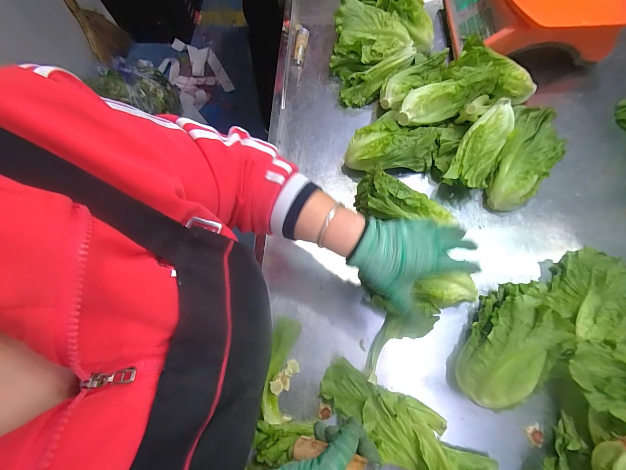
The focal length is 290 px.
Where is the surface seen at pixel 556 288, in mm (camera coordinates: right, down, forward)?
(394, 87, 465)

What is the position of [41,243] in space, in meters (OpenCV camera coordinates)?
(-0.135, 0.004, 0.143)

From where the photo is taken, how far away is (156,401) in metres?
0.20

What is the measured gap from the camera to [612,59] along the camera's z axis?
0.63 metres

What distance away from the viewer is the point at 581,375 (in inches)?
14.93

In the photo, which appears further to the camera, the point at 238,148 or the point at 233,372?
the point at 238,148

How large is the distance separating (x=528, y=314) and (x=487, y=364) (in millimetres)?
88

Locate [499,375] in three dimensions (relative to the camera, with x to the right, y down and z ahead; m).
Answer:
(0.248, 0.187, 0.381)

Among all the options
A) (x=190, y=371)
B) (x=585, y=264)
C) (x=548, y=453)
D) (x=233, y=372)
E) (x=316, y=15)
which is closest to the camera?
(x=190, y=371)

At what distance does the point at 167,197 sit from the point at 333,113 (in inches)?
19.46

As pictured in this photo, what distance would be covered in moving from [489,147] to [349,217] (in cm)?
30.7

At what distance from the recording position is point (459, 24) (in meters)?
0.64

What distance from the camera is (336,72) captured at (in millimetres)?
644

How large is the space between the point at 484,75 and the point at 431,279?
361 millimetres

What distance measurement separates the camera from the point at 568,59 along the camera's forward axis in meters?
0.61

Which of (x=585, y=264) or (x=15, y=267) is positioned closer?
(x=15, y=267)

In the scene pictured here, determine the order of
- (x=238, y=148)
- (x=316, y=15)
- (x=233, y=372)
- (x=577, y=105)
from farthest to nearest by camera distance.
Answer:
(x=316, y=15) → (x=577, y=105) → (x=238, y=148) → (x=233, y=372)

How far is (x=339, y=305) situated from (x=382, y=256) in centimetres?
34.0

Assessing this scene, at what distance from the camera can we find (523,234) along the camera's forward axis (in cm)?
50.8

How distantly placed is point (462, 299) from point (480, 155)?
242 mm

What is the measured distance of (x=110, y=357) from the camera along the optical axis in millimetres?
182

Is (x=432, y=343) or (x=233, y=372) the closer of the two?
(x=233, y=372)

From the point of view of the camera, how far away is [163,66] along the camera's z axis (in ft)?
5.80
